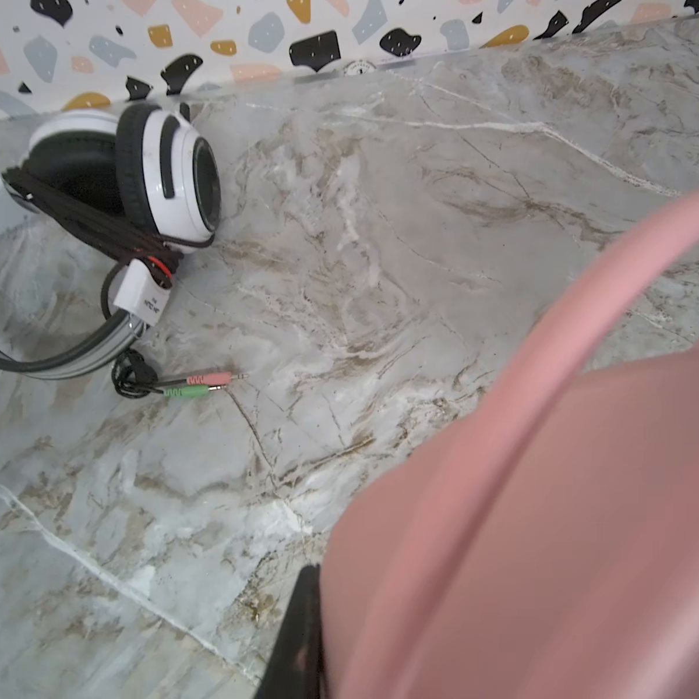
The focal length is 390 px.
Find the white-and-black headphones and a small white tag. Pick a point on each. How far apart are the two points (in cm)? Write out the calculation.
White-and-black headphones: at (133, 166), depth ≈ 27.0 cm
Small white tag: at (140, 297), depth ≈ 28.4 cm
Gap across the image ≈ 8.2 cm
Depth gap = 28.4 - 27.0 = 1.4 cm
Straight-line distance = √(gap across the image² + depth gap²) = √(8.2² + 1.4²) = 8.3 cm
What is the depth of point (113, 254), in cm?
29.4
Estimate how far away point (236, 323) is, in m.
0.34
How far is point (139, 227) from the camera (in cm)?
29.2
